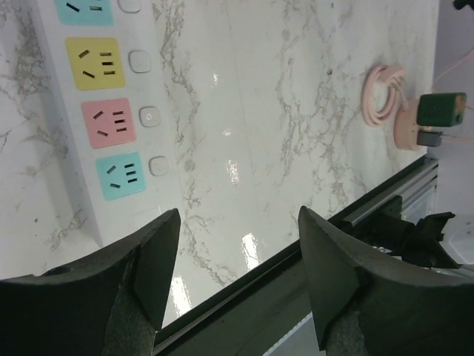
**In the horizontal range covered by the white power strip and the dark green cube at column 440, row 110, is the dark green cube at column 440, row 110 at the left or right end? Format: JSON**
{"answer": "right"}

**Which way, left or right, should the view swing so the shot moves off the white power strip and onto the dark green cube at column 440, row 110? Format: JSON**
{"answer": "right"}

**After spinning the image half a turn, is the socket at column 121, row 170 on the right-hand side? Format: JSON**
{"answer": "yes"}

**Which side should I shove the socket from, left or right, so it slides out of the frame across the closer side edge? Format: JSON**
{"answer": "right"}

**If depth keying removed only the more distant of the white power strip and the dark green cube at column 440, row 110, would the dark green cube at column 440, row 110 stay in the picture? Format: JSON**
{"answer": "no"}

